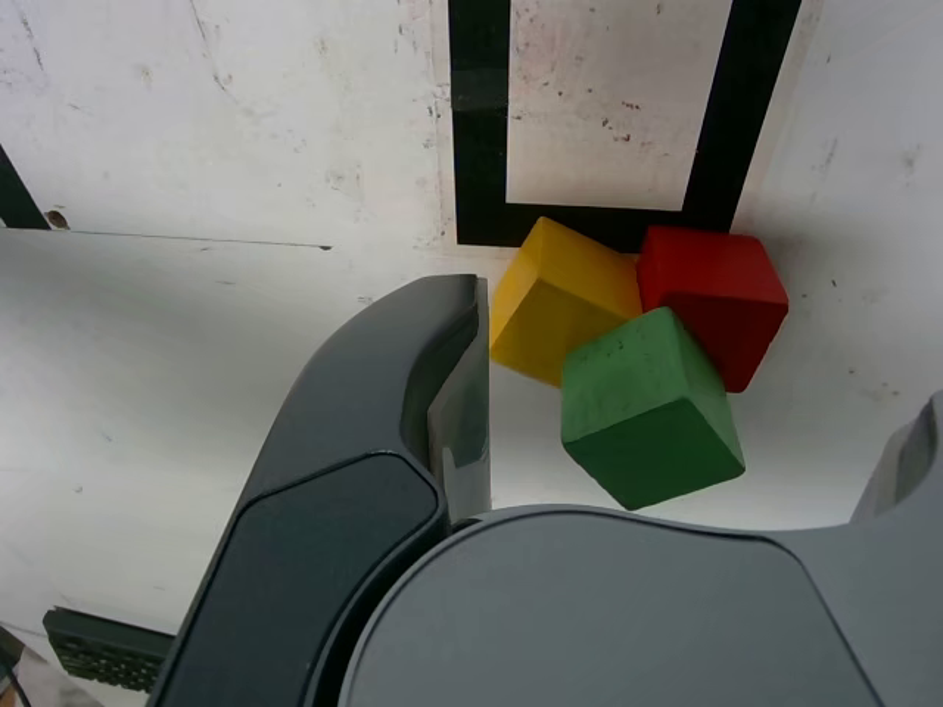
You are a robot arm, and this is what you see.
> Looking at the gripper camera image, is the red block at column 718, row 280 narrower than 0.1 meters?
Yes.
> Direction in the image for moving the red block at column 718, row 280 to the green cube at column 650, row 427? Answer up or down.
Down.
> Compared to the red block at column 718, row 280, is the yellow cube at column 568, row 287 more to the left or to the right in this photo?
Left.
